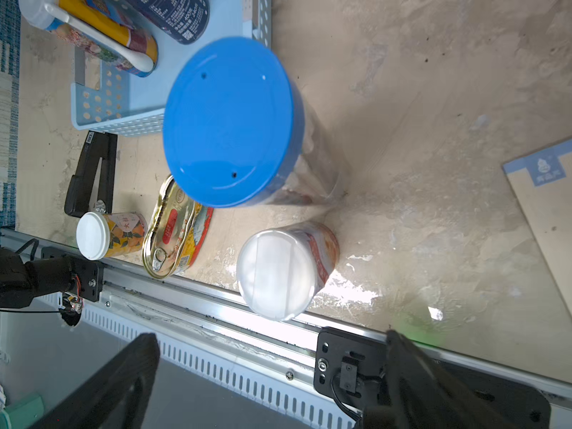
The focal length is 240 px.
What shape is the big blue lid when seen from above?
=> The blue lid is round.
Along the viewing direction, how far away is the white-lidded jar at pixel (x=278, y=271)? No need to be exact.
=> 7 in.
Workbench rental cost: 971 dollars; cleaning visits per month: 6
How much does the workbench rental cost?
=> 971 dollars
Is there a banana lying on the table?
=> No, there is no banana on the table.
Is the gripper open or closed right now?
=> The gripper looks open, with a wide gap between its two dark fingers.
